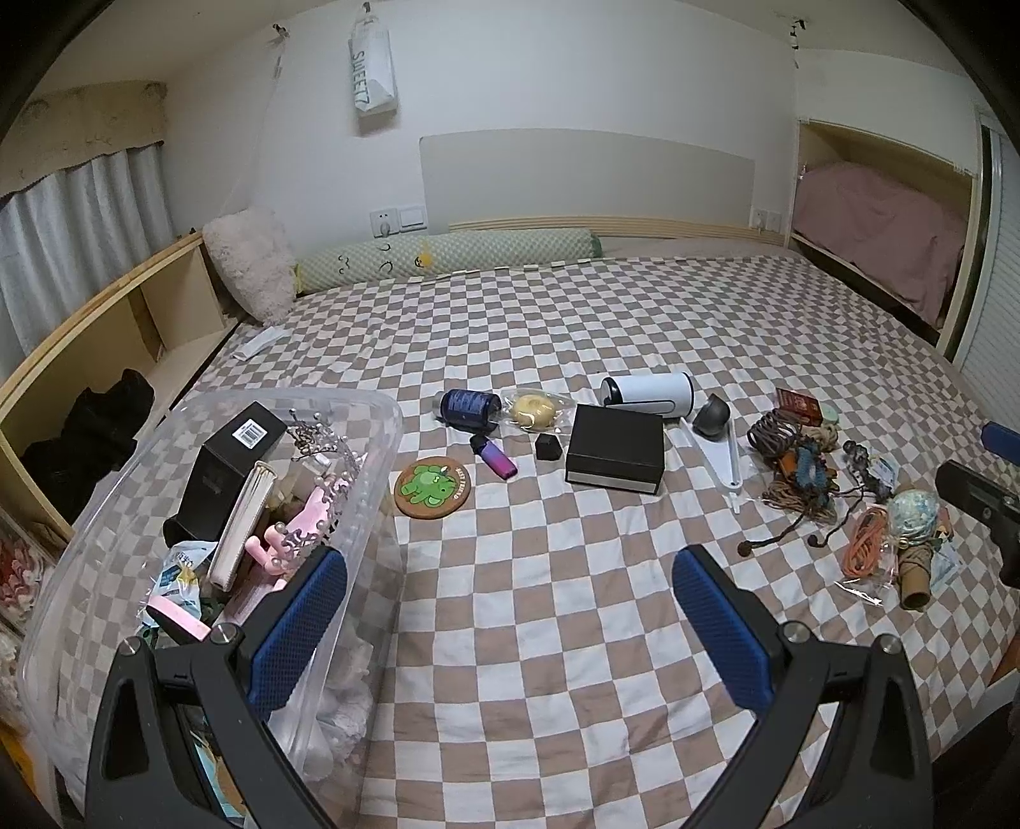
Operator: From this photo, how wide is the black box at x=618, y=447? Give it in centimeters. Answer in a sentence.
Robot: Side to side, the width of the black box at x=618, y=447 is about 11cm.
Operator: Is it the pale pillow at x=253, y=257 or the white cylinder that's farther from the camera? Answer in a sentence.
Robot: Checking the pale pillow at x=253, y=257 against the white cylinder, the farther from the camera turns out to be the pale pillow.
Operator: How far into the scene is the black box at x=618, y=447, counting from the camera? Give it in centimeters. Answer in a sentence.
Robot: From the viewpoint of this photo, the black box at x=618, y=447 is 45cm away.
